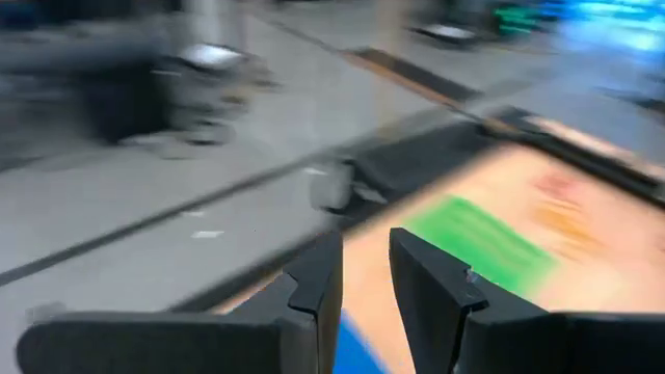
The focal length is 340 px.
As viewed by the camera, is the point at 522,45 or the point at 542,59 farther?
the point at 522,45

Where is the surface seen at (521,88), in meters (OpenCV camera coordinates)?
(1.724, -0.942, 3.104)

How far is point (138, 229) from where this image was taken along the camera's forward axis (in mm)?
1566

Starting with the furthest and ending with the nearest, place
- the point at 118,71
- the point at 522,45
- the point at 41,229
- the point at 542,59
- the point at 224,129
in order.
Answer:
1. the point at 522,45
2. the point at 542,59
3. the point at 224,129
4. the point at 118,71
5. the point at 41,229

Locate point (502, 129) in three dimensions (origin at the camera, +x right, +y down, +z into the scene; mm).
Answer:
(364, -133, 730)

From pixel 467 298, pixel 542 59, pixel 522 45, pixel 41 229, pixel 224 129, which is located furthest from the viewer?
pixel 522 45

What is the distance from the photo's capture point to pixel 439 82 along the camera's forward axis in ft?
10.298

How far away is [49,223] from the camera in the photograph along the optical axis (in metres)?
1.562

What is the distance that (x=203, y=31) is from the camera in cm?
328.6

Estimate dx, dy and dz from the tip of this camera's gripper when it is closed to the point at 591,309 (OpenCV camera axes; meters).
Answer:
(0.311, 0.130, 0.307)

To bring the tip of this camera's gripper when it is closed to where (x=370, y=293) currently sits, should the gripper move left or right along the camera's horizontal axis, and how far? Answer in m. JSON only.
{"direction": "right", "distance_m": 0.033}

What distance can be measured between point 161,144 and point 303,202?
41.17 inches

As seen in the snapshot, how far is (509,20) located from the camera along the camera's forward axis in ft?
12.885

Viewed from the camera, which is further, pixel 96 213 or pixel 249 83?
pixel 249 83

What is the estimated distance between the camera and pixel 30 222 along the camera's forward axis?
1.562m

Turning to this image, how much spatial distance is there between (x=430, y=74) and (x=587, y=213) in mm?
3018

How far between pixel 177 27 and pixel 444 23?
9.588 ft

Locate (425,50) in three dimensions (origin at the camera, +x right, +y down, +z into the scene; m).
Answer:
(1.026, -1.591, 3.816)

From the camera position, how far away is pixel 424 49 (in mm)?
3849

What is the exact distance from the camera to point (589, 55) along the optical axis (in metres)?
3.983

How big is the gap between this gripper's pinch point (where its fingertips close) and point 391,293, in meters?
0.332

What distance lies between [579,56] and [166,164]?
4587 mm

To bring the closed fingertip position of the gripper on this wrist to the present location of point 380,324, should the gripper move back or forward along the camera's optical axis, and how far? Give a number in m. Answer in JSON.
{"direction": "forward", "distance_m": 0.276}

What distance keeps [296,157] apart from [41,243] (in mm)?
1306

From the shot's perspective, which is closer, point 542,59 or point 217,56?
point 217,56

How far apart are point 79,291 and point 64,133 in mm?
1357

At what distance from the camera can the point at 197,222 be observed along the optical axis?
162.1 centimetres
